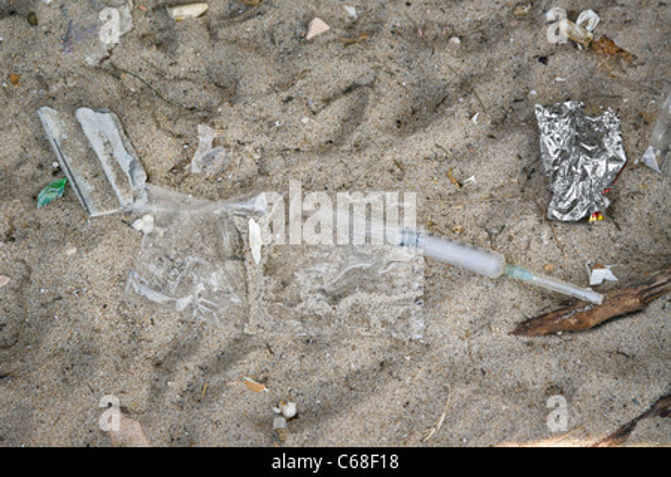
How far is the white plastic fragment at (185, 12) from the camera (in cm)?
217.2
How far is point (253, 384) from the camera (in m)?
1.920
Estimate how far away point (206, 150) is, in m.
2.090
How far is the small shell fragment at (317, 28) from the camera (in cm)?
217.2
